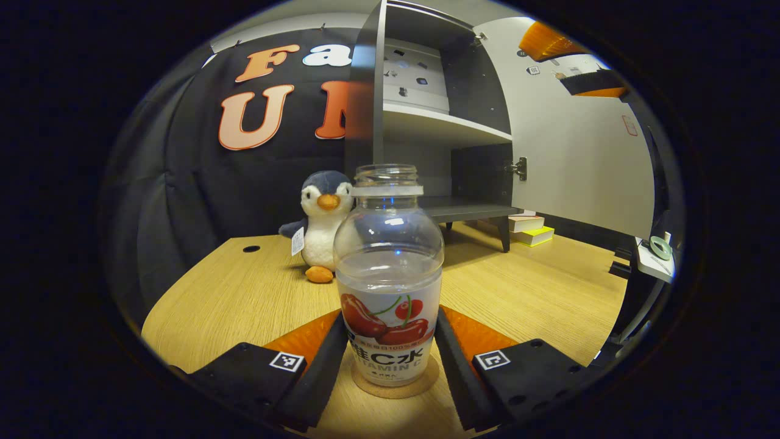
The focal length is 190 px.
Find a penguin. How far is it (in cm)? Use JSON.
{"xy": [322, 222], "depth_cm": 34.8}
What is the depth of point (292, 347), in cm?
7.9
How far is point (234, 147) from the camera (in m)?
0.520
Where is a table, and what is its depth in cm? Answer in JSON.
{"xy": [244, 299], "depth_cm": 25.8}
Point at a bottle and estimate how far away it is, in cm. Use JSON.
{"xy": [389, 286], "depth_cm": 9.2}
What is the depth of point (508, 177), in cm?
40.2
